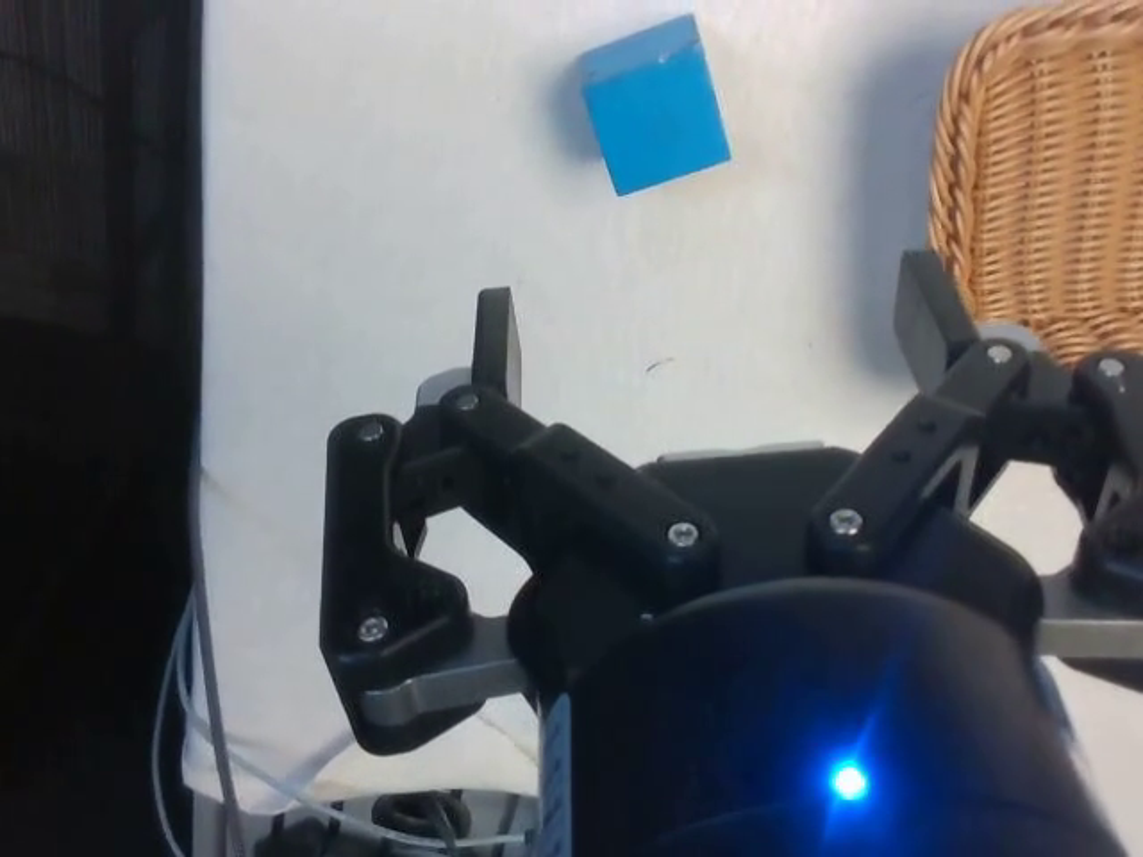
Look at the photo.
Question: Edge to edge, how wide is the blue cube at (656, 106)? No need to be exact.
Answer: I'd say 5 centimetres.

